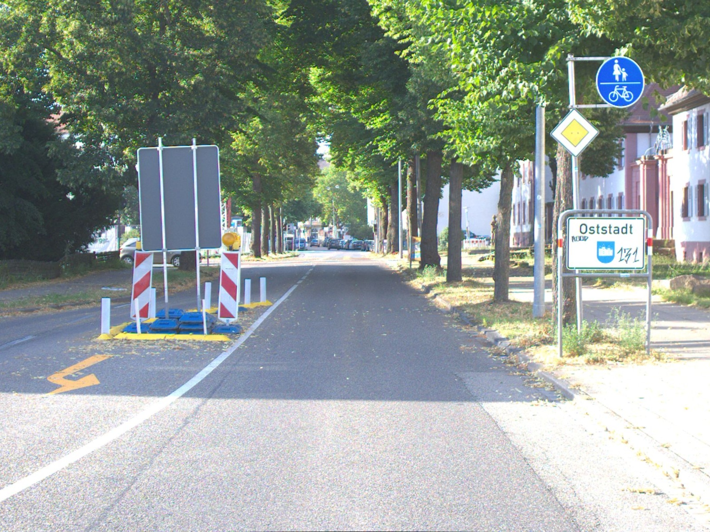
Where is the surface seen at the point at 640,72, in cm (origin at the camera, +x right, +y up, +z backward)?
(333, 224, -1769)

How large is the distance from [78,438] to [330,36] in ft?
134

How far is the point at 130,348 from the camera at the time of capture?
65.5 ft

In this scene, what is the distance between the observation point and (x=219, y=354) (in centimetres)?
1945

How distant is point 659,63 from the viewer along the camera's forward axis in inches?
722

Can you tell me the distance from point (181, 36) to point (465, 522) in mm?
33984

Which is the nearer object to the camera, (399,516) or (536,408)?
(399,516)

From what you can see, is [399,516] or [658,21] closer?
[399,516]

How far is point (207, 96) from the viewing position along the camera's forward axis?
4006 cm

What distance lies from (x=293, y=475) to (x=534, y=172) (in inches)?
767

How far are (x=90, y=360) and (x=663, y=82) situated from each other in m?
9.26

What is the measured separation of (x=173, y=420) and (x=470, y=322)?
1386 centimetres

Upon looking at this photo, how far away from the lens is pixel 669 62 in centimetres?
1867

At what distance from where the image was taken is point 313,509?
8.89m

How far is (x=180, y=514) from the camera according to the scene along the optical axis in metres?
8.63

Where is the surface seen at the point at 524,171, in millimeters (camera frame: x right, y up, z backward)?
(3327, 1833, -29801)

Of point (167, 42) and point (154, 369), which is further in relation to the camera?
point (167, 42)

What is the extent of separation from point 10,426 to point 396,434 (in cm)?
308

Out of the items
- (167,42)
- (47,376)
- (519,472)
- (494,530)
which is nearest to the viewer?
(494,530)

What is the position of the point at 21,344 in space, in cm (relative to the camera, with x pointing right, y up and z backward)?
(-459, -108, -2093)

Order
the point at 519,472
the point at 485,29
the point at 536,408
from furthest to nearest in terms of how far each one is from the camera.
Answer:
the point at 485,29, the point at 536,408, the point at 519,472

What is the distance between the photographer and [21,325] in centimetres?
2518

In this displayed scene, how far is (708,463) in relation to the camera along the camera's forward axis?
10238mm
